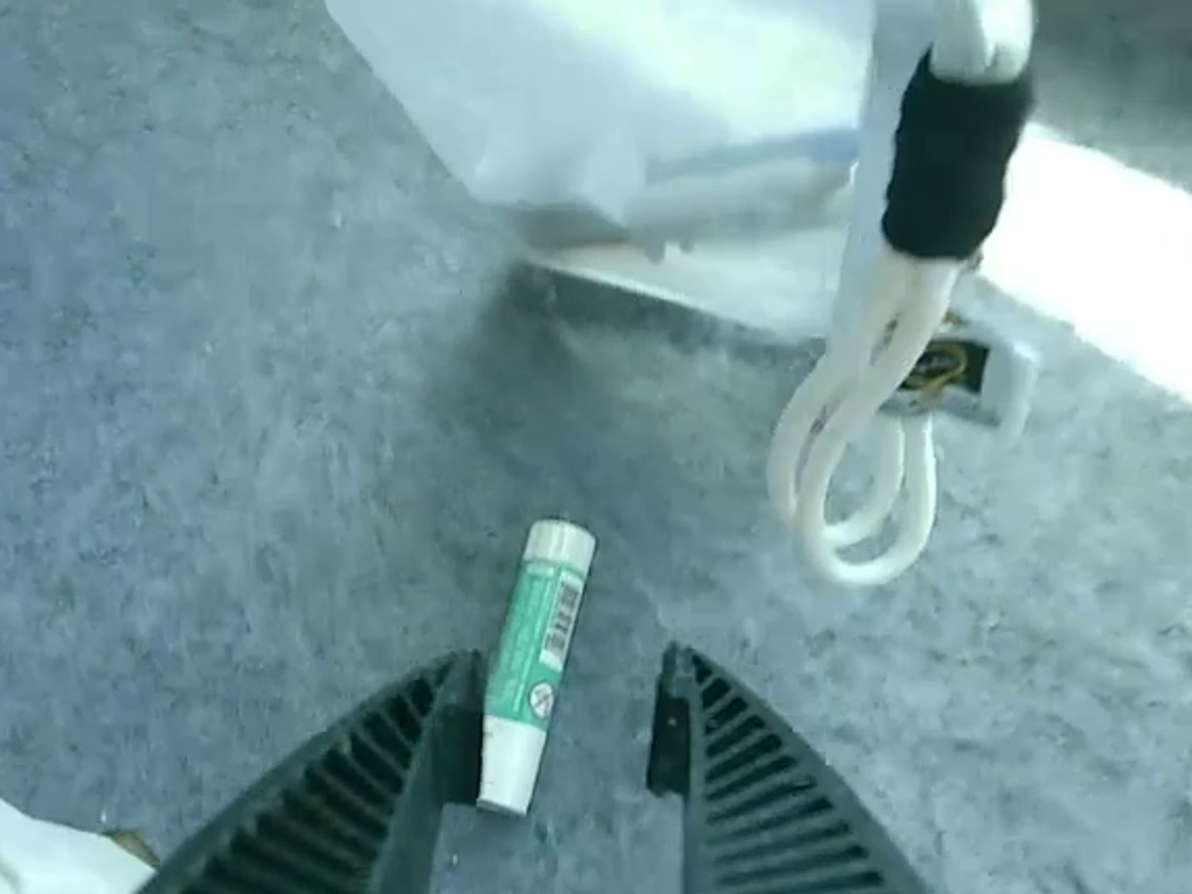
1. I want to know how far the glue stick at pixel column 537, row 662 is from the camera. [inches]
around 10.0 inches
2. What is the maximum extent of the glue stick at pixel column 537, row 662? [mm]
around 83 millimeters
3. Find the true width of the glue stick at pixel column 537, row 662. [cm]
around 1.9 centimeters
